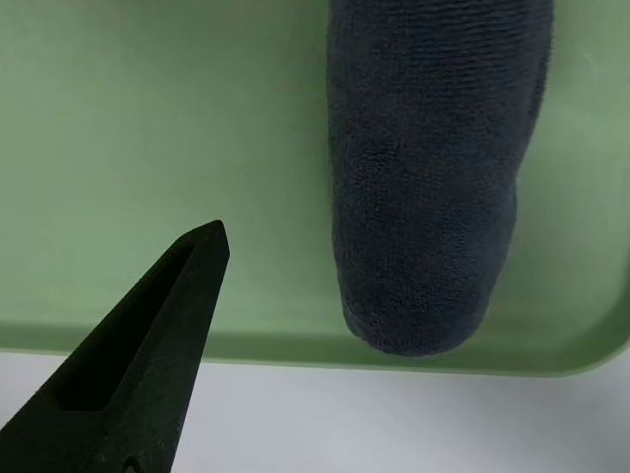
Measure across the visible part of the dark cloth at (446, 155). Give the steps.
Actual size: about 5.2 cm
Opposite edges: (330, 155), (524, 155)
Apparent size = 524 - 330 = 194 px
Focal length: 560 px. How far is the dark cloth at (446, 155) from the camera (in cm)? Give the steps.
Distance from the camera = focal length * actual size / apparent size = 560 * 5.2 / 194 = 15.0 cm
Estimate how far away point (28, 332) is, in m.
0.250
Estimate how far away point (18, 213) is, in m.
0.217
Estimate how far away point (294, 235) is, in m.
0.209
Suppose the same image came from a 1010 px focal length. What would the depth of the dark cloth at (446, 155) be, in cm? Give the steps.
Distance from the camera = focal length * actual size / apparent size = 1010 * 5.2 / 194 = 27.1 cm
